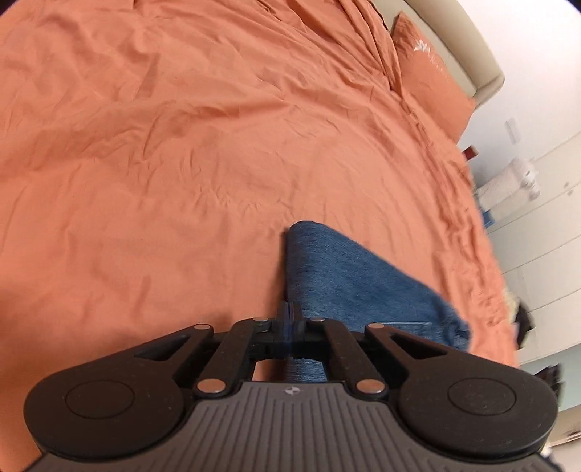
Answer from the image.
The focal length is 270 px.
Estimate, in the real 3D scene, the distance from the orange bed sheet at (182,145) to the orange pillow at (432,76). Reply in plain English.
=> Taking depth into account, the orange bed sheet at (182,145) and the orange pillow at (432,76) are 1299 mm apart.
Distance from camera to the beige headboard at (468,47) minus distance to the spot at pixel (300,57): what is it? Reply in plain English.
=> The additional distance from the camera to the beige headboard at (468,47), beyond the spot at pixel (300,57), is 481 mm.
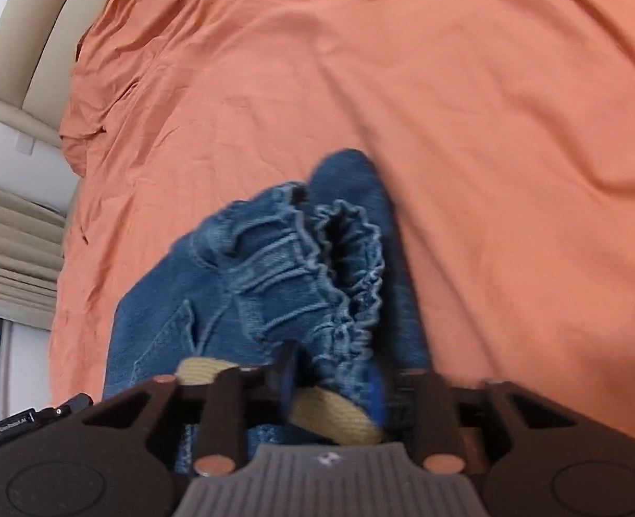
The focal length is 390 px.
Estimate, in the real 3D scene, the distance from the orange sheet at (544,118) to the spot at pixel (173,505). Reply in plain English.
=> Taking depth into account, the orange sheet at (544,118) and the spot at pixel (173,505) are 190 mm apart.
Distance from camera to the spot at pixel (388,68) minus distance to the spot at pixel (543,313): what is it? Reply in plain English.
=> The additional distance from the camera to the spot at pixel (388,68), beyond the spot at pixel (543,313), is 84 mm.
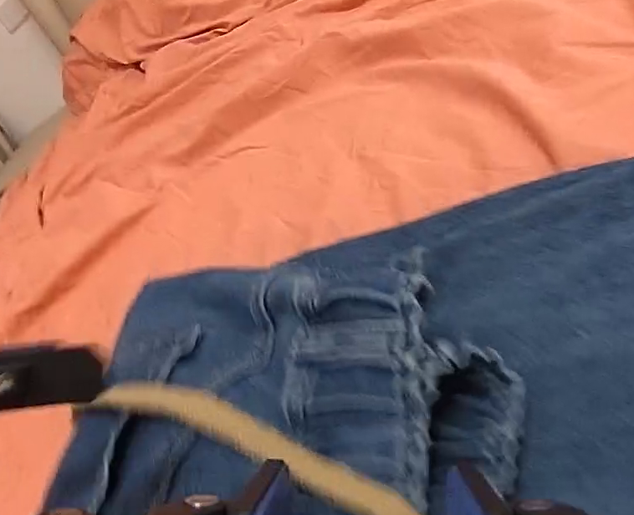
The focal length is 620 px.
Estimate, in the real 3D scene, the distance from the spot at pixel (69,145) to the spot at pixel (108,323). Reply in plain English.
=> Taking depth into account, the spot at pixel (69,145) and the spot at pixel (108,323) are 606 mm apart.
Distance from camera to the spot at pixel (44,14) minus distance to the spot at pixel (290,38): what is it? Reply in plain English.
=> The additional distance from the camera to the spot at pixel (44,14), beyond the spot at pixel (290,38), is 802 mm.
